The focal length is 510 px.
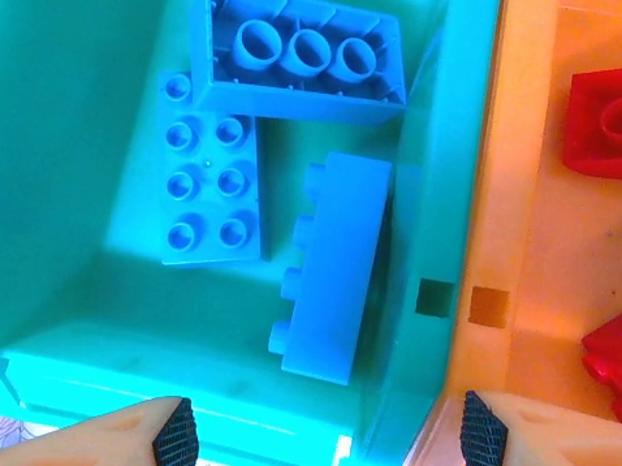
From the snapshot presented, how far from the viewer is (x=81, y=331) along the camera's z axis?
0.520 feet

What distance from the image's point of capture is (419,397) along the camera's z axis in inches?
3.84

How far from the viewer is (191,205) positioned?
0.524ft

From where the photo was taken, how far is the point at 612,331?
15.4cm

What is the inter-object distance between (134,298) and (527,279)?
0.442 ft

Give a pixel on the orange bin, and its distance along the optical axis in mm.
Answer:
(530, 171), 96 mm

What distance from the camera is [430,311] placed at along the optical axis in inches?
3.86

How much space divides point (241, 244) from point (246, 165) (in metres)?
0.025

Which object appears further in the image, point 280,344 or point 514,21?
point 280,344

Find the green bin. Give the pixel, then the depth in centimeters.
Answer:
(34, 171), 14.1 centimeters

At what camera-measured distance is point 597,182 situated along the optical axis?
16.9 cm

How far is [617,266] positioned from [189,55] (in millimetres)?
168

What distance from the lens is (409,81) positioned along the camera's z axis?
0.566 ft

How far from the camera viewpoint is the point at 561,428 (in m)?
0.073

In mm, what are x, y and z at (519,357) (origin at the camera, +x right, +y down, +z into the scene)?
(68, 41, 165)

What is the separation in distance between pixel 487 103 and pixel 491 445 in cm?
6.4

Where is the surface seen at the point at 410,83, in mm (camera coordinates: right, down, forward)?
(34, -51, 171)

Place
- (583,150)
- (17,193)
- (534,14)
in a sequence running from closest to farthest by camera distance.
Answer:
(534,14) < (17,193) < (583,150)

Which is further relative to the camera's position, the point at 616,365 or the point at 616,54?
the point at 616,54
